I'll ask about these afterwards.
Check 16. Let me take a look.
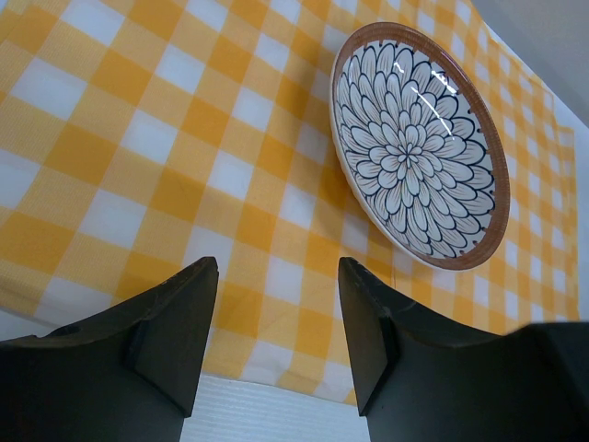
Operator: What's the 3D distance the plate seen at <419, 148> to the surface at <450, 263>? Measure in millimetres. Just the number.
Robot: 110
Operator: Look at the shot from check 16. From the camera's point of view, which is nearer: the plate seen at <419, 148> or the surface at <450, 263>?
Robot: surface at <450, 263>
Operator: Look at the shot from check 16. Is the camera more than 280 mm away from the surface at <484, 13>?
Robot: Yep
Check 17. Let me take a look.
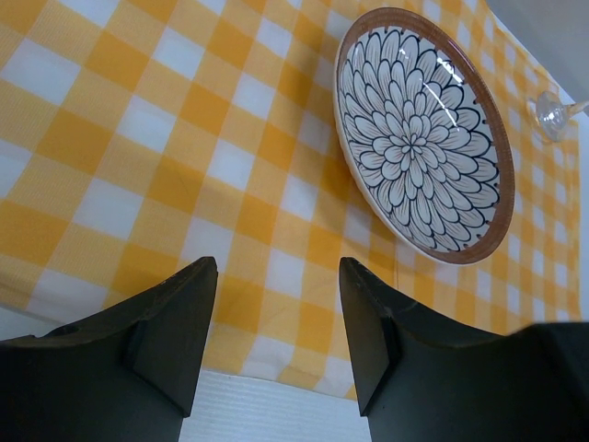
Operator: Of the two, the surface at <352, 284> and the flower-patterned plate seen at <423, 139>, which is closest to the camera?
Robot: surface at <352, 284>
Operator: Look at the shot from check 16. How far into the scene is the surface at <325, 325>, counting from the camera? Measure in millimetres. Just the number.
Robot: 224
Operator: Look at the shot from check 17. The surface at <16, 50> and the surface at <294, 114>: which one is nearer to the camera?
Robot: surface at <16, 50>
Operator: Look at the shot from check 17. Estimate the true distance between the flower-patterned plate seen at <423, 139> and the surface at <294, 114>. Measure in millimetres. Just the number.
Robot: 129
